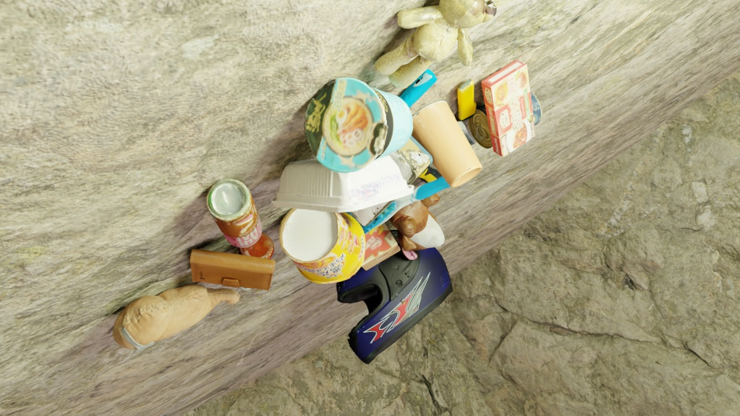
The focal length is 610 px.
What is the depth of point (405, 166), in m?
0.950
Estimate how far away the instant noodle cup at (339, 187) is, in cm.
84.0
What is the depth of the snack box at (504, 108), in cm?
100.9
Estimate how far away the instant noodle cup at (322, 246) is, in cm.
105.8
